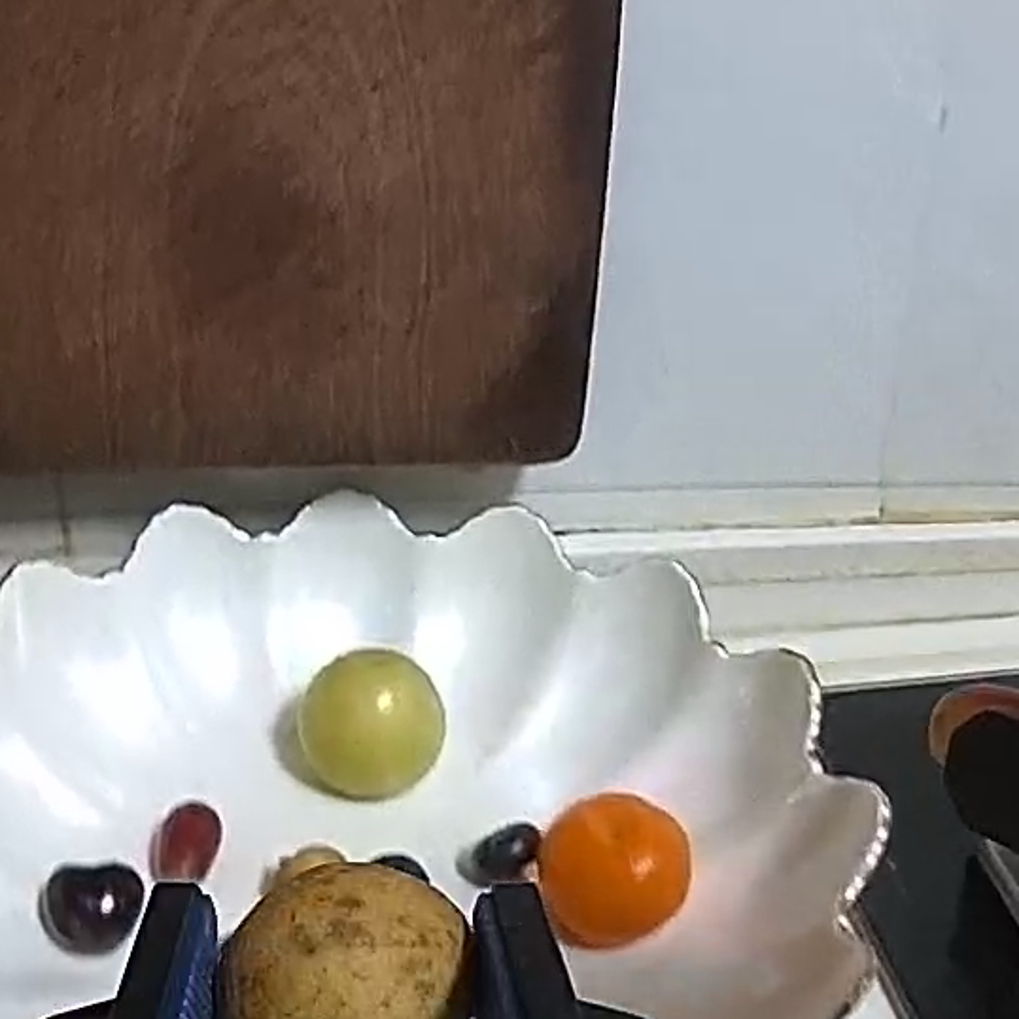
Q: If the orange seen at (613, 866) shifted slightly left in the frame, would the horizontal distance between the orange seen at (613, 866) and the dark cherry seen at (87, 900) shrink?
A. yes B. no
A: A
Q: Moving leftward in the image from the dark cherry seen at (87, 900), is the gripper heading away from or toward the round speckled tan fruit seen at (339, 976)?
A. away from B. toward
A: A
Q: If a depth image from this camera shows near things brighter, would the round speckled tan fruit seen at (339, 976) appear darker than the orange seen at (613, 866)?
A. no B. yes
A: A
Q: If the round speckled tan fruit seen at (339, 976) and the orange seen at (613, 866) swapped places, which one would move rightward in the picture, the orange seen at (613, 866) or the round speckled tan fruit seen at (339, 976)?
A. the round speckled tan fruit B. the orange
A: A
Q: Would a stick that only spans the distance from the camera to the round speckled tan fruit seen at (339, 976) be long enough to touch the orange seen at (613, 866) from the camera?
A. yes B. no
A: B
